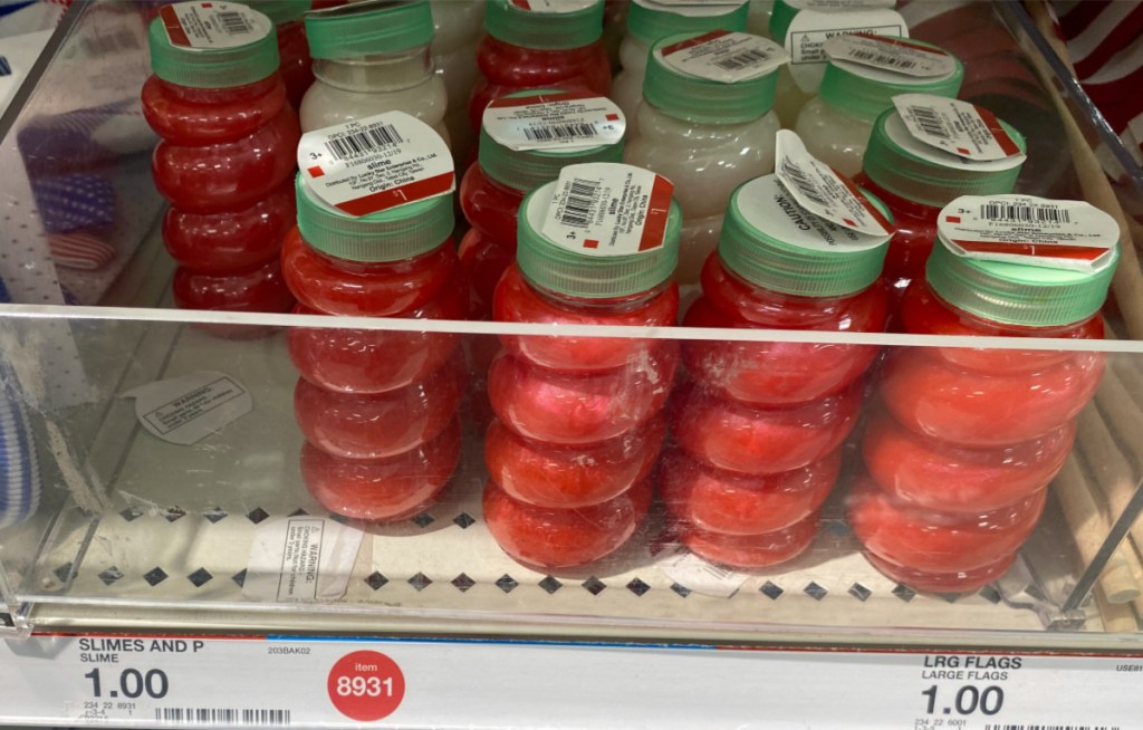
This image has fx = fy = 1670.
physical length of the green screw-on lid near (1016, 289)	5.7 cm
the stacked slime jar near (579, 384) length	13.5 cm
camera range to the translucent white jar near (702, 145)	61.4 cm
width (the translucent white jar near (702, 145))	5.3 cm
true distance the translucent white jar near (702, 145) to the stacked slime jar near (579, 384)	11.9 cm
the green screw-on lid near (1016, 289) depth (from camera)	52.8 cm
